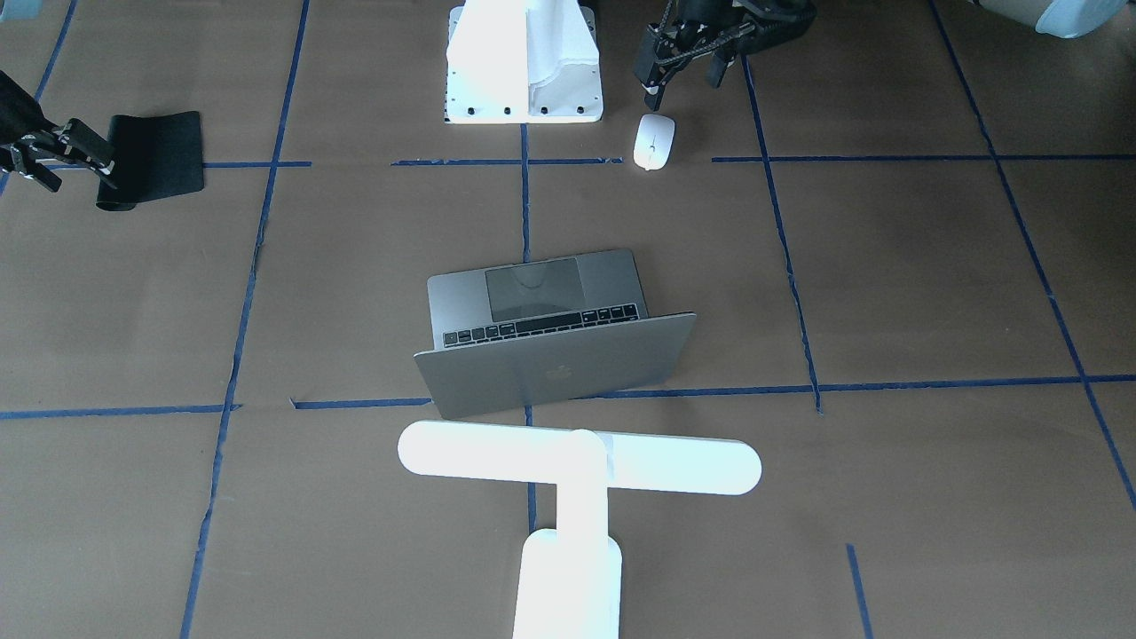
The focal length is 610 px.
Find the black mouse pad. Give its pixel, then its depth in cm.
(154, 156), 96.8 cm
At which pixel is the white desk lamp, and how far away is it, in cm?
(569, 573), 42.3 cm
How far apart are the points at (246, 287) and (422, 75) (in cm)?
47.0
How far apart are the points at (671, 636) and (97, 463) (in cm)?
74.6
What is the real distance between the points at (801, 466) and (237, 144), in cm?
98.3
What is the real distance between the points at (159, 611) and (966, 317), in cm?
114.3
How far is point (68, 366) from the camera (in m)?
0.82
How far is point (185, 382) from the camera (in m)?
0.82
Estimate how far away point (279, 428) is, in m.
0.81
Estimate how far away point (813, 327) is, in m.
0.89
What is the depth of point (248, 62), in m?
1.06
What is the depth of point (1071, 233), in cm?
98.6
